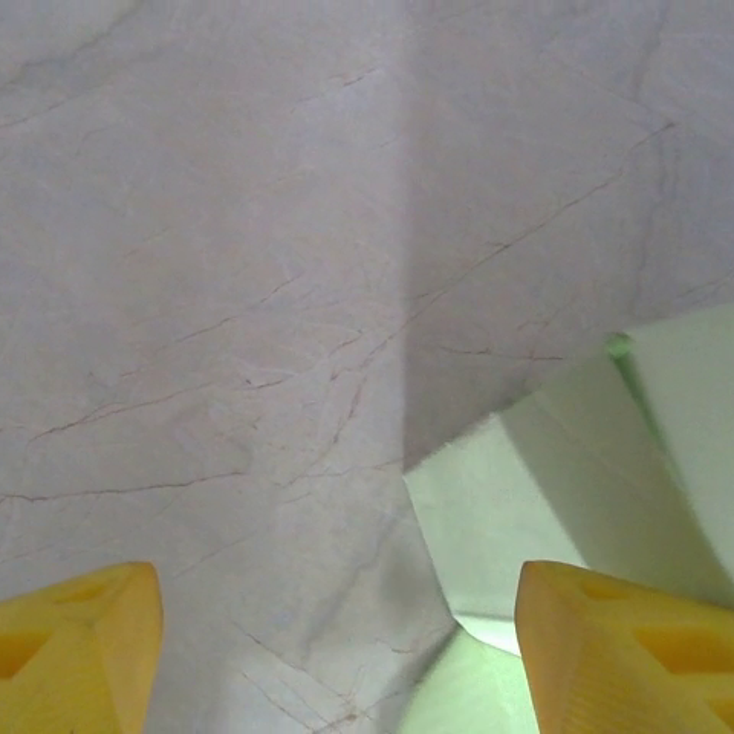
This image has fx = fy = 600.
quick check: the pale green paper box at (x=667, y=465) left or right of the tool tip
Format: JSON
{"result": "right"}

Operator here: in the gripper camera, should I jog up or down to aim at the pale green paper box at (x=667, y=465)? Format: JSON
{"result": "up"}

